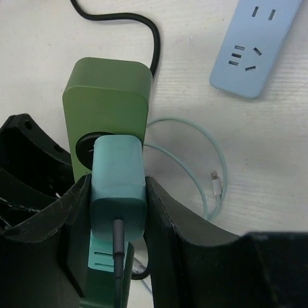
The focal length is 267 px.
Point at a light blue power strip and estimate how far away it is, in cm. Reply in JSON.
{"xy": [258, 40], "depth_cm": 21.0}
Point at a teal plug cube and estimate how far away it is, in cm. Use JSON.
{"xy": [116, 176], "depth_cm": 12.8}
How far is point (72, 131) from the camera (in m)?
0.15
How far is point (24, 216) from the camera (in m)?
0.20
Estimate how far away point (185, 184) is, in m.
0.29
